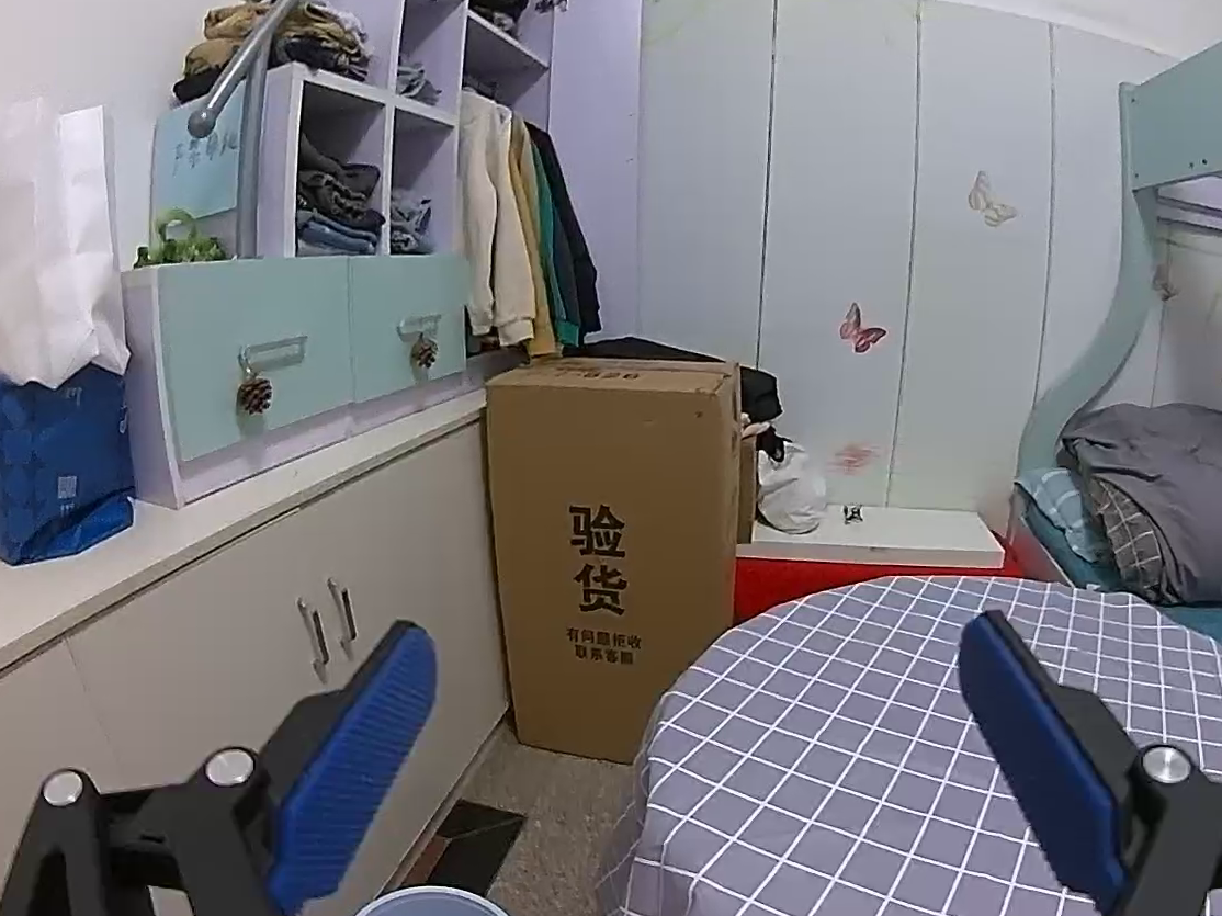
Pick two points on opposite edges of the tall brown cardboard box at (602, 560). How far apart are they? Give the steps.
Actual size ≈ 47.1 cm
Endpoints: (496, 560), (734, 560)
Size in pixels = 734 - 496 = 238 px
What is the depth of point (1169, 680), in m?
0.472
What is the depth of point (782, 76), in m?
1.644
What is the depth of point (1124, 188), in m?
1.530
